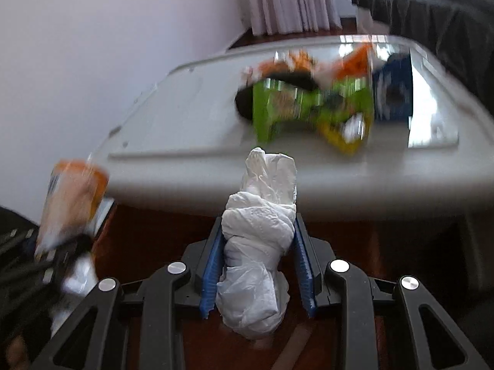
Not the length, the width: how wide is the white tissue wad at (x=260, y=214)? Answer in a sentence.
=> The white tissue wad at (x=260, y=214) is roughly 2.7 cm across.
